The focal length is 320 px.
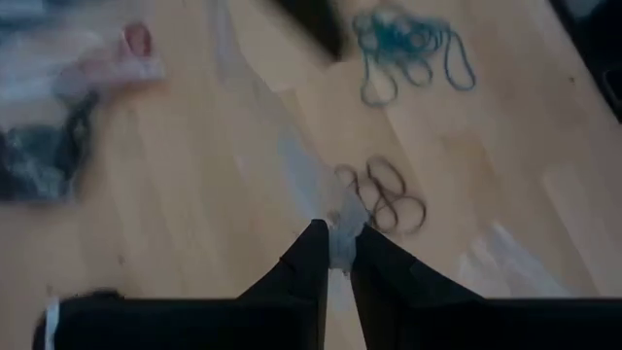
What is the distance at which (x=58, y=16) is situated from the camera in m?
0.350

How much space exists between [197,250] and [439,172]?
263mm

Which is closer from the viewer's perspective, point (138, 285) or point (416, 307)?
point (416, 307)

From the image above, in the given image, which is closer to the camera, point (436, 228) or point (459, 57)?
point (436, 228)

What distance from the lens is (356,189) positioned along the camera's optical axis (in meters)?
0.328

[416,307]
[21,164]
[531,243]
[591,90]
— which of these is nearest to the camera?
[416,307]

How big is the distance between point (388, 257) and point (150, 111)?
0.340m

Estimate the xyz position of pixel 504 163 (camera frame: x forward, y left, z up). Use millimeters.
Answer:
(338, -208, 15)

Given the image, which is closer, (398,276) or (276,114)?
(398,276)

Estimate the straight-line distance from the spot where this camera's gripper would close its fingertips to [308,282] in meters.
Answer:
0.047

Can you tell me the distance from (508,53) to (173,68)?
387 millimetres

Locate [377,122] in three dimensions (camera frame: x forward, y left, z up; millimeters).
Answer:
(344, -71, 61)

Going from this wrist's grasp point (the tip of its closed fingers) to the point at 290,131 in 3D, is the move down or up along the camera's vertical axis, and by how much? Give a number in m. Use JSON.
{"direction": "up", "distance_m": 0.069}

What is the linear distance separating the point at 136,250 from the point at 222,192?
10.0 cm

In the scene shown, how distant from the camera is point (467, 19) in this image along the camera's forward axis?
0.373 meters

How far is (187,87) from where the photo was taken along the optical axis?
34.6 centimetres

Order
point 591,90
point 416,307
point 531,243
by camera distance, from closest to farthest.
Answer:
point 416,307 → point 531,243 → point 591,90

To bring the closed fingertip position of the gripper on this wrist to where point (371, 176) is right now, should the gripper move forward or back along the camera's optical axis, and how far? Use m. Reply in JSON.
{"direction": "forward", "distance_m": 0.222}

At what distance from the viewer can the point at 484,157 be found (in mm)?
339

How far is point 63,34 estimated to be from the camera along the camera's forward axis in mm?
353

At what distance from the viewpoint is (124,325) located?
35 mm

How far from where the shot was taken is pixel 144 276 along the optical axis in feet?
1.003

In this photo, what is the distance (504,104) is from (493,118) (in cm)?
2.3

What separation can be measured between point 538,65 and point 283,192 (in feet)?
1.087

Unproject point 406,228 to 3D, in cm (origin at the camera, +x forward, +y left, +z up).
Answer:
(32.2, -9.6, -5.2)

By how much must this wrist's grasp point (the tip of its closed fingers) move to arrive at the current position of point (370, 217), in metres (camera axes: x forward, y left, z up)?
(0.214, -0.049, -0.021)

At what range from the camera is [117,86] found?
0.339m
